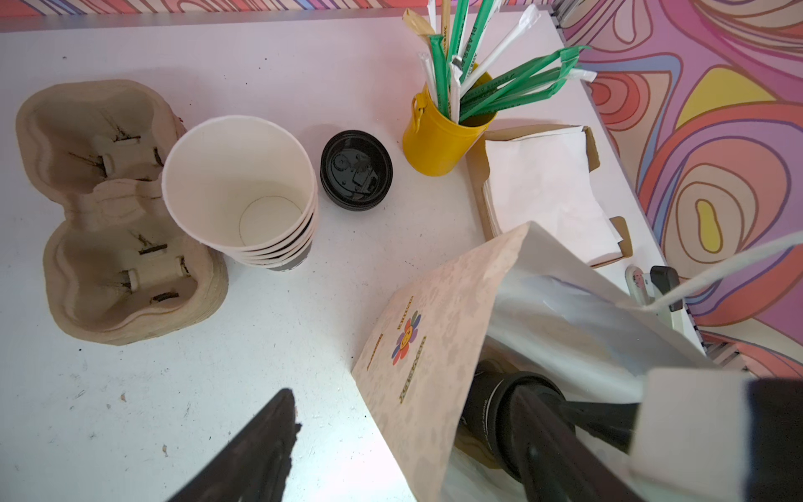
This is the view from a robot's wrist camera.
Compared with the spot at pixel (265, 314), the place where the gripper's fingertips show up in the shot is lower.
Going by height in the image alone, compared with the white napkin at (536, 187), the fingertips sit lower.
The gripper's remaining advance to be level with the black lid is 31.4 cm.
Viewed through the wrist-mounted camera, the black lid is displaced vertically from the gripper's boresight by 1.8 cm up.
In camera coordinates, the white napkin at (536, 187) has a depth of 42.8 cm.
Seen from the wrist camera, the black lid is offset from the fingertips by 6.1 cm left.
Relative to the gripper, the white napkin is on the right.
